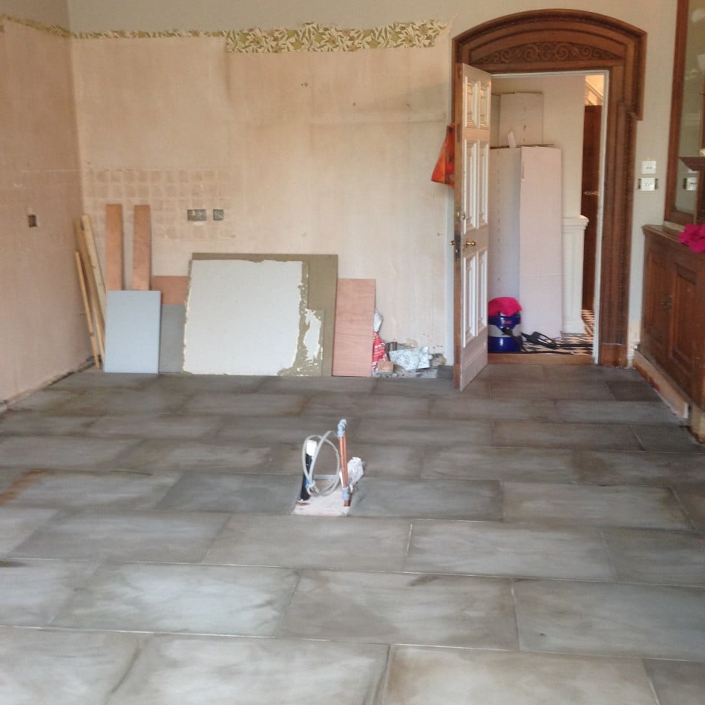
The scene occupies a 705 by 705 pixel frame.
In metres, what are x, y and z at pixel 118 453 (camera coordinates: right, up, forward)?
(-1.31, -0.56, 4.65)

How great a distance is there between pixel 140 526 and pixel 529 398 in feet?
9.32

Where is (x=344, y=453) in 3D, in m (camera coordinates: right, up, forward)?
(-0.04, -0.47, 3.86)

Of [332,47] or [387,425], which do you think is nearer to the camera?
[387,425]

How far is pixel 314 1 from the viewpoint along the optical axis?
6.07 meters

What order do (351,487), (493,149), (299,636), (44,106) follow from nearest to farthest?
(299,636), (351,487), (44,106), (493,149)

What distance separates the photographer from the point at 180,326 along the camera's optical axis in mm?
6556

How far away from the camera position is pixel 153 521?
12.3 ft

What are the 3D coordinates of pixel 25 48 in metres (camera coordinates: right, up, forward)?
(-2.26, 2.10, 5.75)

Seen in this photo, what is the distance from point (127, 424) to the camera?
5.18m

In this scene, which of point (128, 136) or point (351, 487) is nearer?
point (351, 487)

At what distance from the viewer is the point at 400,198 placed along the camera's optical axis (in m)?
6.28

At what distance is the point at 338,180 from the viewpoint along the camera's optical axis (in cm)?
632

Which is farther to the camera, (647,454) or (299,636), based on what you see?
(647,454)

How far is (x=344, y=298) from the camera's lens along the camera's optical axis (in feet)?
21.1

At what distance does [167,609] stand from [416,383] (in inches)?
131

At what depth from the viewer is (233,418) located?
5264 millimetres

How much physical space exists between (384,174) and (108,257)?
2.27 m

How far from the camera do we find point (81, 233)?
6512 millimetres

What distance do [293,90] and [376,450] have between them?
3.04 meters

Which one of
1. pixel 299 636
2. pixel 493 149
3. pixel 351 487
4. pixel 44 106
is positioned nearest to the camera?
pixel 299 636

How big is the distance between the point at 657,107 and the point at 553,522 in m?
3.60

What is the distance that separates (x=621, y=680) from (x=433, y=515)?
4.38 ft
